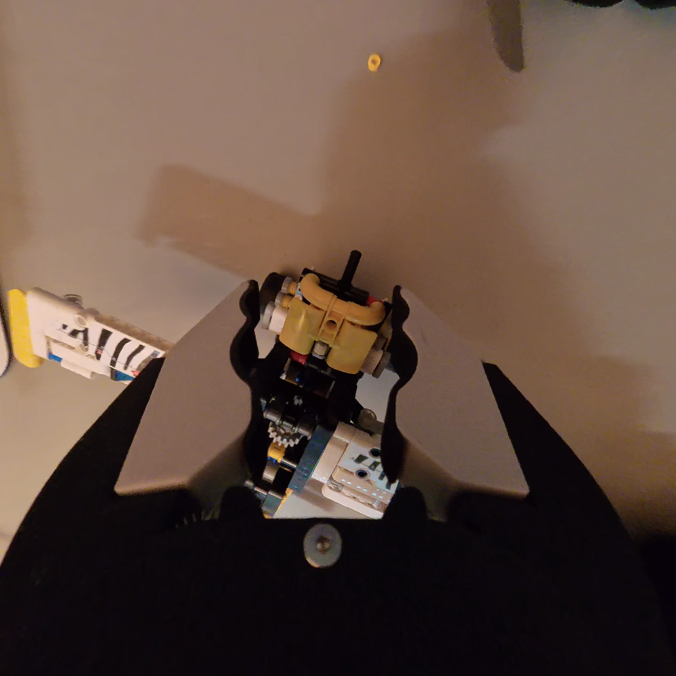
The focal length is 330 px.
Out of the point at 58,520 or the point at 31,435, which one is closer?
the point at 58,520

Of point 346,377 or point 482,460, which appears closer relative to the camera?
point 482,460

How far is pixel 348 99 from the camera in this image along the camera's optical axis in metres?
0.203

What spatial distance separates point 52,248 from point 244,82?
0.188 m

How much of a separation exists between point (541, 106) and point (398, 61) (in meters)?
0.092

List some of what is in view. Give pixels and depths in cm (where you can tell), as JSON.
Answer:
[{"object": "small yellow ring", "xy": [374, 62]}, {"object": "black axle", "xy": [353, 269], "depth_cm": 15.1}, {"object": "grey table", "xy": [487, 184], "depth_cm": 20.9}, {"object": "brick-built model", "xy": [330, 324], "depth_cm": 13.8}]

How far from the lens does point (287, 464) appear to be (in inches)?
6.06

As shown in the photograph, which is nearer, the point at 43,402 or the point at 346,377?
the point at 346,377

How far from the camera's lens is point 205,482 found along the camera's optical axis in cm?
6.4

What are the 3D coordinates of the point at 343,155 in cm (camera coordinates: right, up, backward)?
(0.4, 12.2, -21.1)

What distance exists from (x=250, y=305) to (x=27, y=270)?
0.807ft

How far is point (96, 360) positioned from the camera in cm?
15.0

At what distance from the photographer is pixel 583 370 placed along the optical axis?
0.231 metres

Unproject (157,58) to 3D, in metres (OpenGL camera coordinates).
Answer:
(-0.120, 0.186, -0.204)

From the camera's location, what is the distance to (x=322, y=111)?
0.206 meters

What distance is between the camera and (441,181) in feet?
0.692

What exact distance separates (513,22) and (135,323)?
12.56 inches

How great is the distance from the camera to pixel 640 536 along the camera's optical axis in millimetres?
255
